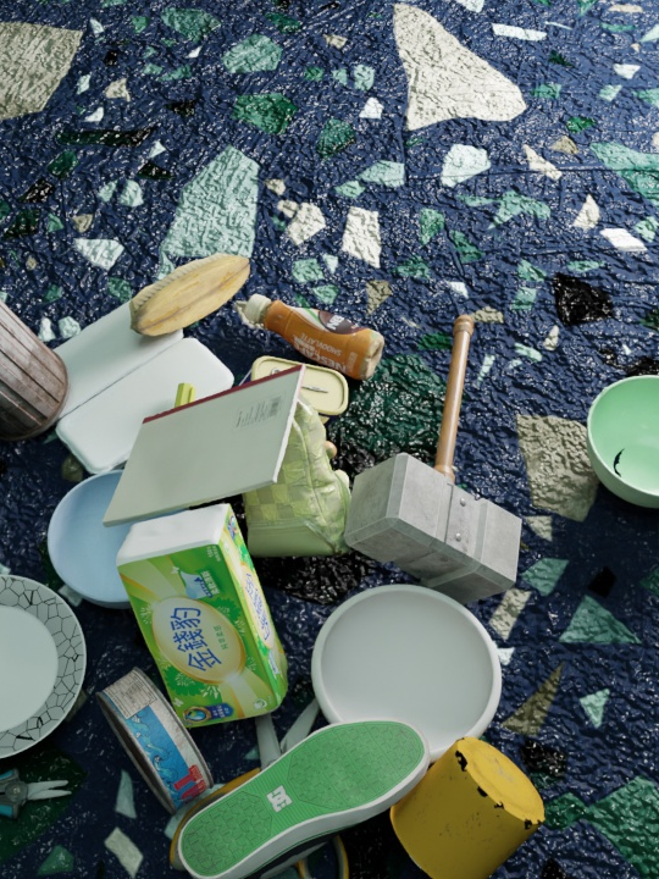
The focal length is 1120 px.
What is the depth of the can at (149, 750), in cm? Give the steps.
Edges: (117, 680), (195, 800)
Physical size ≈ 13.1 cm
Size in pixels = √((195 - 117)² + (800 - 680)²) = 143 px
Depth = focal length · physical size / size in pixels = 1120 · 13.1 / 143 = 102.6 cm
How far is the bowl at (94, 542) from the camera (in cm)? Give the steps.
Edges: (113, 470), (107, 607)
Physical size ≈ 14.3 cm
Size in pixels = √((113 - 107)² + (607 - 470)²) = 137 px
Depth = focal length · physical size / size in pixels = 1120 · 14.3 / 137 = 116.9 cm
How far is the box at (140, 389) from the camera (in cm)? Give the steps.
Edges: (57, 436), (195, 338)
Physical size ≈ 19.7 cm
Size in pixels = √((195 - 57)² + (436 - 338)²) = 169 px
Depth = focal length · physical size / size in pixels = 1120 · 19.7 / 169 = 130.6 cm
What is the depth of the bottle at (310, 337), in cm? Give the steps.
Edges: (236, 303), (377, 367)
Physical size ≈ 18.0 cm
Size in pixels = √((377 - 236)² + (367 - 303)²) = 155 px
Depth = focal length · physical size / size in pixels = 1120 · 18.0 / 155 = 130.1 cm
